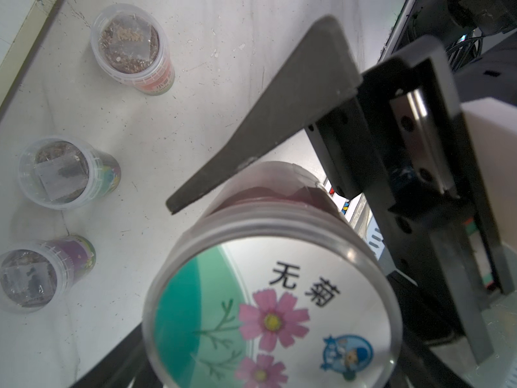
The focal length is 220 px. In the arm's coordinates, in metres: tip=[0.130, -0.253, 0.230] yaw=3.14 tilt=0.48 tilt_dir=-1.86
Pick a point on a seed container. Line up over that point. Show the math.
Seed container: pixel (270, 301)
Where the gripper would land: (272, 314)
Gap right in the picture: about -0.004 m
Gap up in the picture: about 0.020 m
Picture right, in the arm's axes = (cos(yaw), sin(yaw)) = (cos(3.14), sin(3.14)) = (-1.000, 0.002)
Picture up, in the arm's axes = (-sin(yaw), cos(yaw)) = (-0.002, -1.000)
Move = gap right * picture right + gap up * picture up = -0.004 * (-1.000, 0.002) + 0.020 * (-0.002, -1.000) = (0.004, -0.020) m
Goal = tip + move = (0.130, -0.253) + (0.004, -0.020) = (0.134, -0.273) m
Length of the move = sqrt(0.004^2 + (-0.020)^2) = 0.02040 m
Lined up to begin with (within 0.02 m)? 0.02040 >= 0.02, so no
